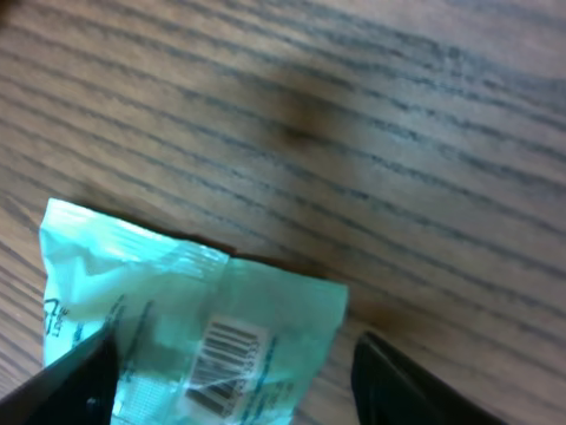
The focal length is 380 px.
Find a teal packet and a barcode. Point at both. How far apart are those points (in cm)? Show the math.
Teal packet: at (225, 324), depth: about 9.8 cm
Barcode: at (225, 367), depth: about 9.6 cm
Gap in the image plane: about 1.0 cm
Depth gap = 9.8 - 9.6 = 0.2 cm
Distance = sqrt(gap in the image plane^2 + depth gap^2) = sqrt(1.0^2 + 0.2^2) = 1.0 cm
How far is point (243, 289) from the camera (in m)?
0.10
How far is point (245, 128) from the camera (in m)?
0.11
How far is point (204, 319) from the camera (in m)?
0.10
